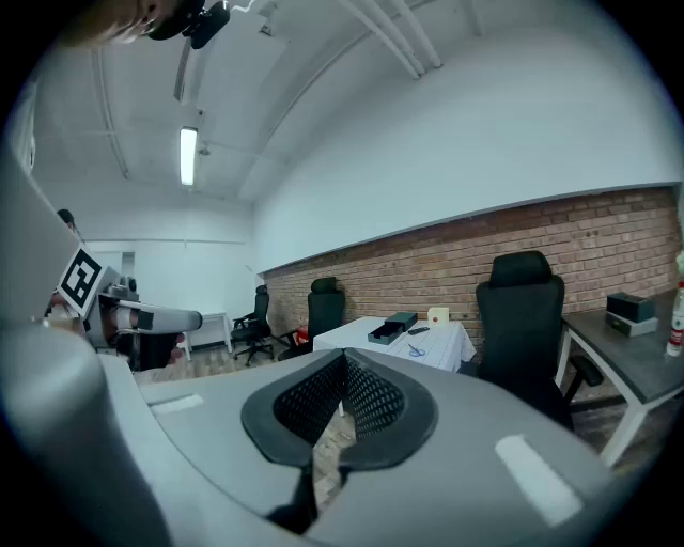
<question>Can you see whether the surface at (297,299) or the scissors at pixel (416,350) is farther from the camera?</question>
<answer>surface at (297,299)</answer>
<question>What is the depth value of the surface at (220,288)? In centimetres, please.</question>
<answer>282.8</answer>
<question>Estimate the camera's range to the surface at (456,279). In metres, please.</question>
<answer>0.935</answer>
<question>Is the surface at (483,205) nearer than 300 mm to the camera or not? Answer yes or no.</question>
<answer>No</answer>
